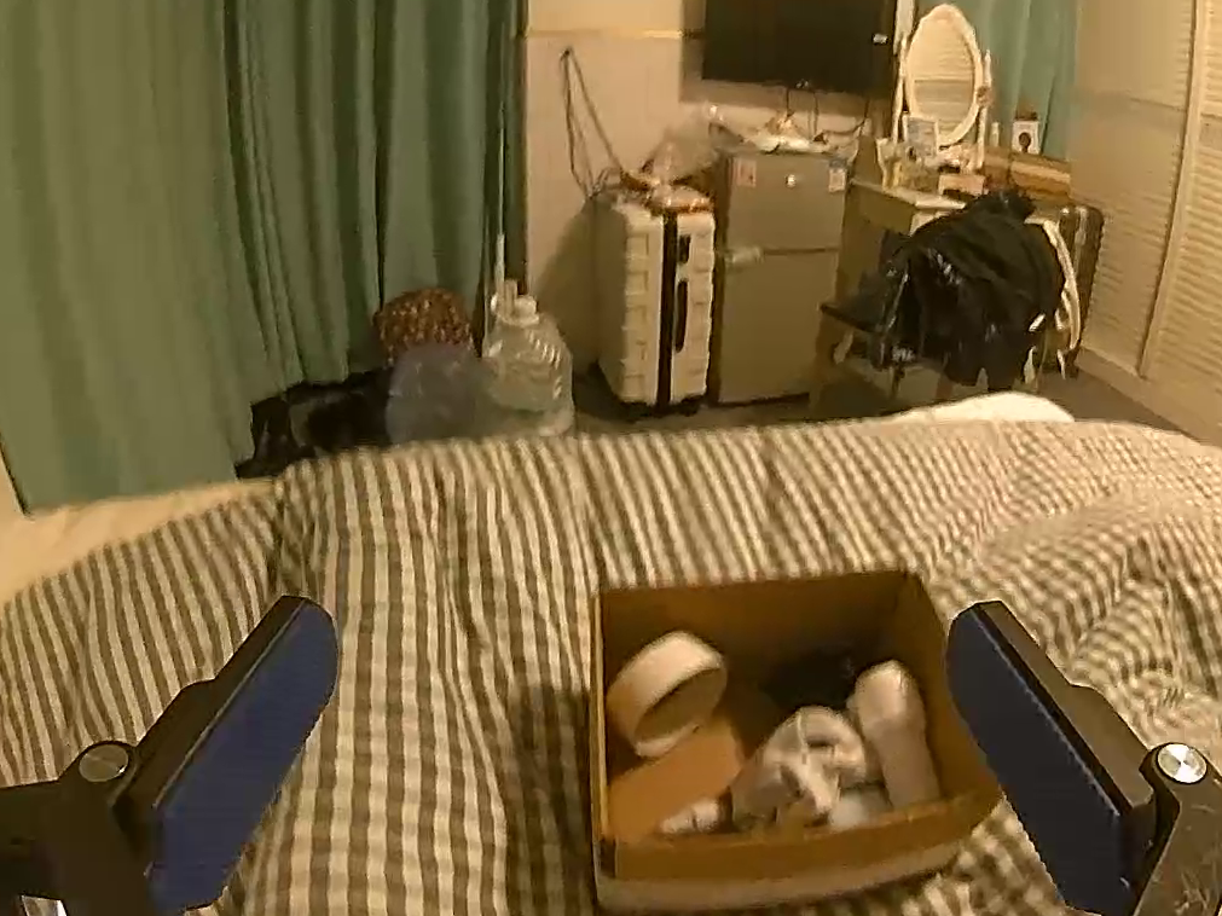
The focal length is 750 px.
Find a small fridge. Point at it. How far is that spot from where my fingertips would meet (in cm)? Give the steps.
Where the fingertips would meet: pixel (636, 588), depth ≈ 13.1 cm
Small fridge: pixel (779, 207), depth ≈ 216.1 cm
Ahead = object depth - fingertip depth = 216.1 - 13.1 = 203.0 cm
Right of the fingertips ≈ 42.4 cm
Down from the fingertips ≈ -59.6 cm
Distance = √(ahead² + right² + down²) = √(203.0² + 42.4² + (-59.6)²) = 215.8 cm
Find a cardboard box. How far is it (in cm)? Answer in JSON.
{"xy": [880, 615], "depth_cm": 48.9}
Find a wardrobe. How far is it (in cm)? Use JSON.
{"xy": [1202, 81], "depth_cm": 198.3}
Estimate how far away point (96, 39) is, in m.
0.94
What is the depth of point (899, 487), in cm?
71.0
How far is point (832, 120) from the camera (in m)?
2.47
